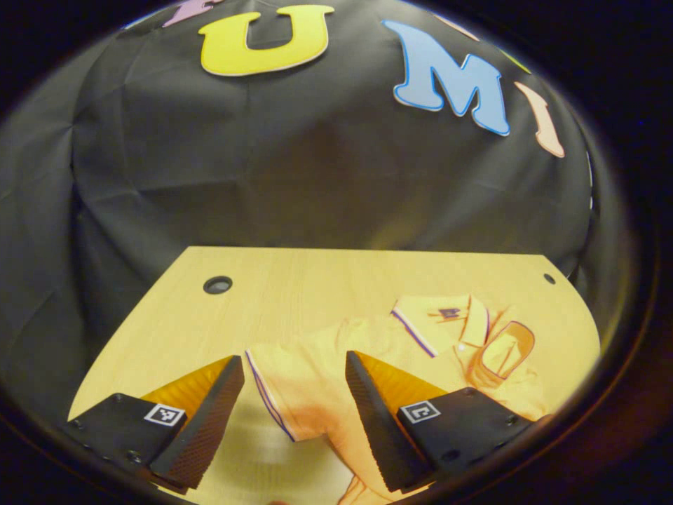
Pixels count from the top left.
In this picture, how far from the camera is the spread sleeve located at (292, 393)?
8.0 inches

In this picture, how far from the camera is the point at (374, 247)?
20.7 inches

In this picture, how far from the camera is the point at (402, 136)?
15.6 inches

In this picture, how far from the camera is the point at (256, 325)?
11.4 inches

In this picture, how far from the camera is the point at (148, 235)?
17.8 inches

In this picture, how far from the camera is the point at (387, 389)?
3.7 inches

